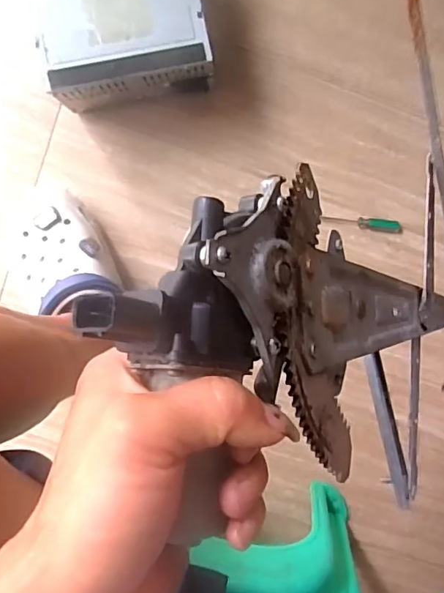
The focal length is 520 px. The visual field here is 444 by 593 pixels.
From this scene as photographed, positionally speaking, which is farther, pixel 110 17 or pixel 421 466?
pixel 421 466

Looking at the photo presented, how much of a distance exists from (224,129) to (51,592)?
0.581 metres

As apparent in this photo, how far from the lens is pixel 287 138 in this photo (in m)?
0.659

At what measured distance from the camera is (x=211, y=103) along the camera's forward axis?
0.660 metres

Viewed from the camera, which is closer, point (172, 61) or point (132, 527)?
point (132, 527)

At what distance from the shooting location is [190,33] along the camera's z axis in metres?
0.562

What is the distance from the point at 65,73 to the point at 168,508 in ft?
1.733

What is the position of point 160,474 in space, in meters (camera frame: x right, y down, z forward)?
(-0.020, 0.059, 0.171)

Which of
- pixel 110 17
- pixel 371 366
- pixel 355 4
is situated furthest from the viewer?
pixel 355 4

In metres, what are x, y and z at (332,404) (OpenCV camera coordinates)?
(0.063, 0.061, 0.285)

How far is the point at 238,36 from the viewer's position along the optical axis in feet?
2.146

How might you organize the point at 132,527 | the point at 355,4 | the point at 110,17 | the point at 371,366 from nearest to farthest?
the point at 132,527 → the point at 371,366 → the point at 110,17 → the point at 355,4

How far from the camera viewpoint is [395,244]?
0.659m

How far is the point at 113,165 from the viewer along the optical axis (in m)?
0.685

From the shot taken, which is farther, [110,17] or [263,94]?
[263,94]

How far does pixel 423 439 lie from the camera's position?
672mm

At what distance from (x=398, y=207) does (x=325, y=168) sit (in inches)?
4.27

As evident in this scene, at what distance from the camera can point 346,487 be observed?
27.56 inches

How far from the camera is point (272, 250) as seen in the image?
0.232m

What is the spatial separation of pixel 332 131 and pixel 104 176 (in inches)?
11.65

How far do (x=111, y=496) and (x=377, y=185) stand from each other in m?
0.588

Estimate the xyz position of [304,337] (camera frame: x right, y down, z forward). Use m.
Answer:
(0.042, 0.020, 0.255)

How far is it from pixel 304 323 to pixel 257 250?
5.2 centimetres
